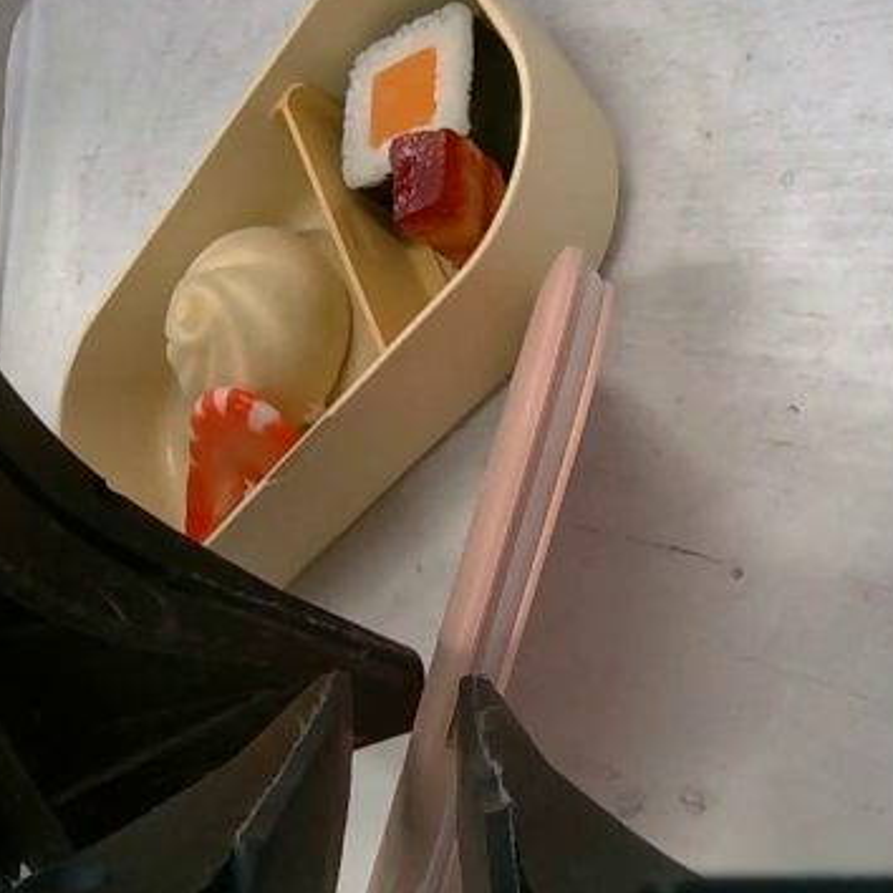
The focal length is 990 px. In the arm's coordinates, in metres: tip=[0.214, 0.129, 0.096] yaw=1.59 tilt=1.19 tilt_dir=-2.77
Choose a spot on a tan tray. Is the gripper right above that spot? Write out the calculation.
Tan tray: at (435, 339)
Spot straight below the gripper: (430, 699)
Gap right in the picture: about -0.033 m
Gap up in the picture: about 0.082 m
Picture right, in the arm's axes = (cos(yaw), sin(yaw)) = (cos(1.59), sin(1.59)) = (-0.019, 1.000)
Picture up, in the arm's axes = (-sin(yaw), cos(yaw)) = (-1.000, -0.019)
Move = gap right * picture right + gap up * picture up = -0.033 * (-0.019, 1.000) + 0.082 * (-1.000, -0.019) = (-0.081, -0.035) m
Target = tip + move = (0.214, 0.129) + (-0.081, -0.035) = (0.133, 0.094) m
Distance to move = sqrt((-0.081)^2 + (-0.035)^2) = 0.088 m
Lined up (within 0.02 m)? 0.088 >= 0.02, so no
